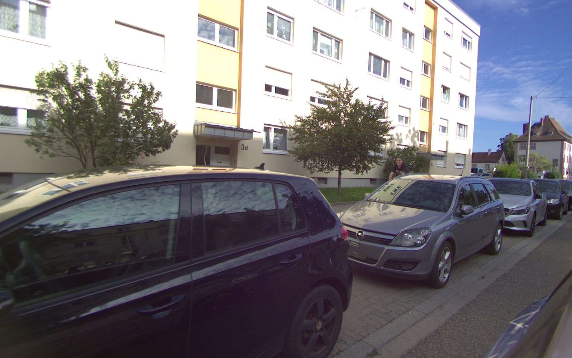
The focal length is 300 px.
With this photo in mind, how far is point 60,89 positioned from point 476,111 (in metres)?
33.9

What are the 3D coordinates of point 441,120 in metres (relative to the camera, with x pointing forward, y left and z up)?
(25.56, -13.77, 4.57)

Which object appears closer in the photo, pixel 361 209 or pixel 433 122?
pixel 361 209

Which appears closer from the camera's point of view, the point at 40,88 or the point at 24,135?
the point at 40,88

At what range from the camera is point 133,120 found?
377 inches

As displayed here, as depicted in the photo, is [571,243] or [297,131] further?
[297,131]

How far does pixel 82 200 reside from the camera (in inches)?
55.6

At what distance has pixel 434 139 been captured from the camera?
981 inches

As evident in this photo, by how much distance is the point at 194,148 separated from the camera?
488 inches

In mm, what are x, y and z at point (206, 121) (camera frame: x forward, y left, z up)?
(12974, 3310, 2294)

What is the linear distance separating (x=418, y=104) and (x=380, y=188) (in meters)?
20.5

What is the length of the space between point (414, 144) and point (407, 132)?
1.35 m

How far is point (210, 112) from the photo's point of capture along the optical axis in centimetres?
1309

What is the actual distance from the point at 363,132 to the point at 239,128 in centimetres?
500

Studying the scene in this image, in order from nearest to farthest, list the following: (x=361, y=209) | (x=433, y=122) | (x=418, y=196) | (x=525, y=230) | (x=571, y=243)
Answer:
1. (x=361, y=209)
2. (x=418, y=196)
3. (x=571, y=243)
4. (x=525, y=230)
5. (x=433, y=122)

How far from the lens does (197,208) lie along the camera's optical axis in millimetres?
3089

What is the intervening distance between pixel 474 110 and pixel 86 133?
32.8 m

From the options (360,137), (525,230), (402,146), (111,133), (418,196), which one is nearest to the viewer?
(418,196)

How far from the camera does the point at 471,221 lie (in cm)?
452

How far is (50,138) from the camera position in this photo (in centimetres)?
926

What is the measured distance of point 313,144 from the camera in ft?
45.4

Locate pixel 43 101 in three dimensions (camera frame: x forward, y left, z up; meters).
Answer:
(9.47, 7.65, 2.28)

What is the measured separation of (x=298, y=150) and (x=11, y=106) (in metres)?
9.60
